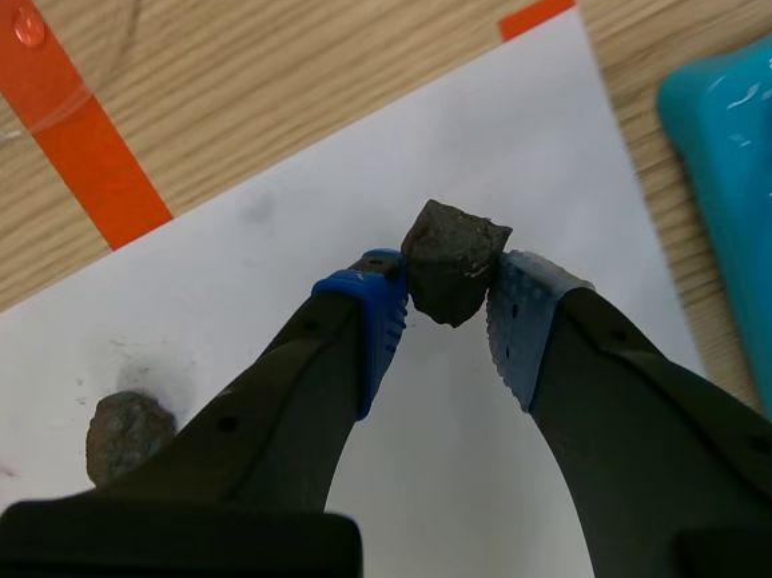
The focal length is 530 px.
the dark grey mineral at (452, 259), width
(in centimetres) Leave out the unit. 2.5
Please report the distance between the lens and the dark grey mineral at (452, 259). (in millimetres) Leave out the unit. 131
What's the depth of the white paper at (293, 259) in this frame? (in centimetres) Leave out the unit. 14.3
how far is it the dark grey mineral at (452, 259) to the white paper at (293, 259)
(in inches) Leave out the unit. 1.7
